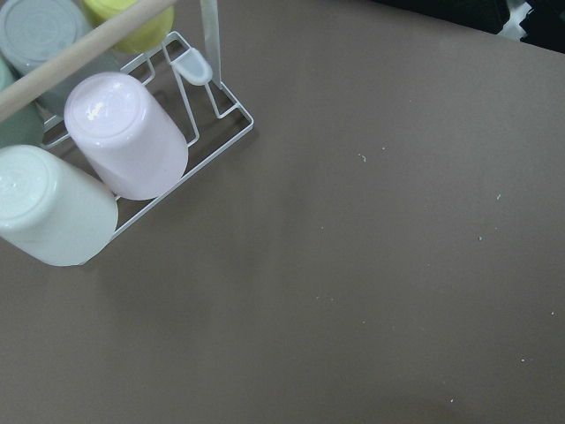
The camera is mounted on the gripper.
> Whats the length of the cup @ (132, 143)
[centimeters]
Roughly 10.0 centimeters
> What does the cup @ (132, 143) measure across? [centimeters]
Roughly 6.3 centimeters
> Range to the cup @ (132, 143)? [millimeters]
Roughly 275 millimeters
